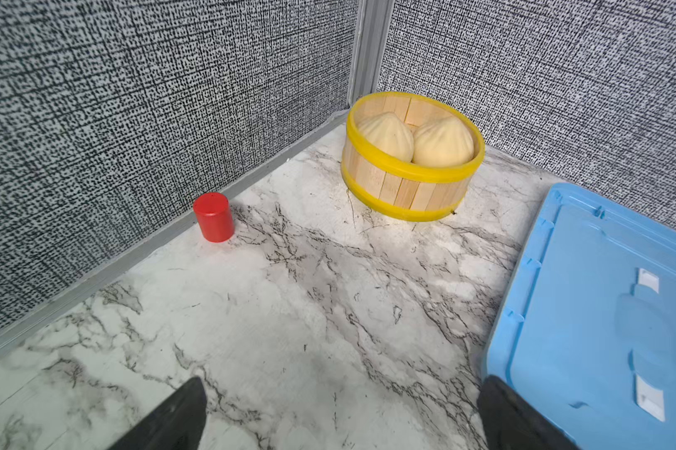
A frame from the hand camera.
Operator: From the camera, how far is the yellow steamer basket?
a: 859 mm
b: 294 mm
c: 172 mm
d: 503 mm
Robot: b
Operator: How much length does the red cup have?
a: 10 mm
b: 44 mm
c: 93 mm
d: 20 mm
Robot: b
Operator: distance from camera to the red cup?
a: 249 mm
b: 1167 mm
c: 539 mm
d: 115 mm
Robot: a
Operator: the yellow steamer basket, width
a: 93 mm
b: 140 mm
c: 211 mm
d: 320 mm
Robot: b
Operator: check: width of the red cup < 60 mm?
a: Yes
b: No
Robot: a
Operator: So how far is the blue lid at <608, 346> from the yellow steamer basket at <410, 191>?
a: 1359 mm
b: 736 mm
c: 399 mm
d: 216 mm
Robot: d
